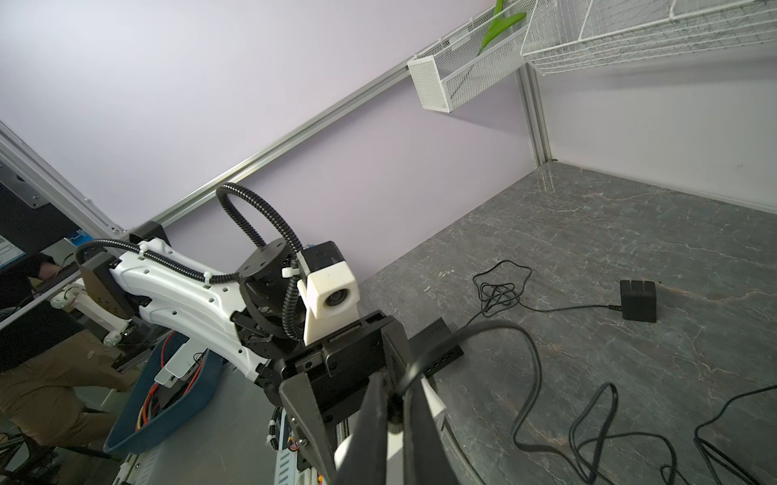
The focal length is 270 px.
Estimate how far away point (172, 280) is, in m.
0.36
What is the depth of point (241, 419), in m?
0.58
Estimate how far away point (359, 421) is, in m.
0.07
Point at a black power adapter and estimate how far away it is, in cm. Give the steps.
Pixel: (637, 292)
Endpoints: (638, 280), (638, 321)
Apparent size = 321 - 280 = 41 px
Physical size ≈ 5.4 cm
Distance = focal length × physical size / apparent size = 270 × 5.4 / 41 = 35.6 cm
